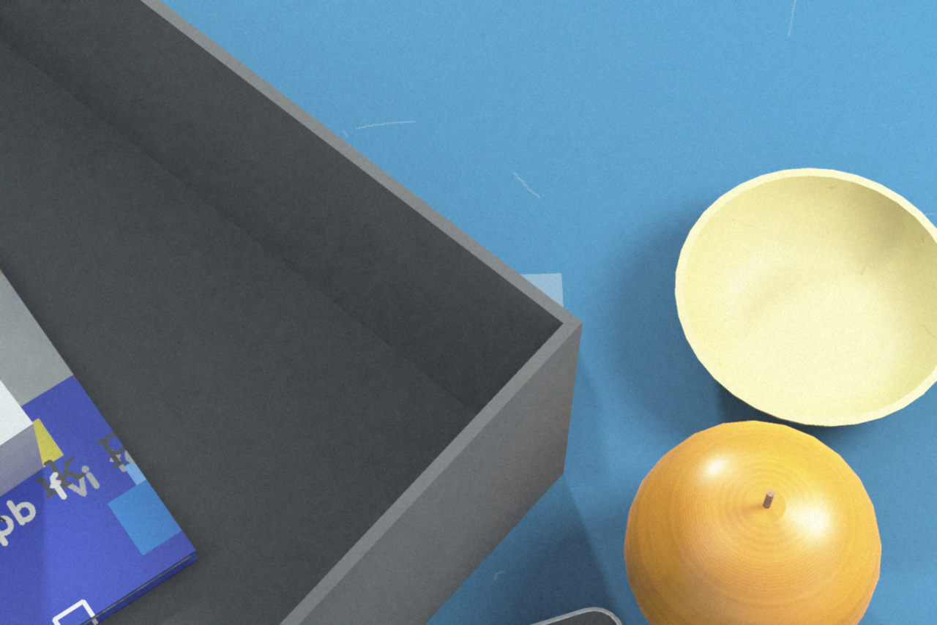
(1) Which one is more distant from the lens: the bowl at column 813, row 296 or the point at column 718, row 561?
Solution: bowl at column 813, row 296
(2) Which one is more distant from the lens: the point at column 640, row 574 or the point at column 187, row 203?
Solution: point at column 187, row 203
(3) Checking: how far is the point at column 30, row 17 from the bowl at column 813, row 296 (mm)? No need to be exact. Digits only.
Solution: 305
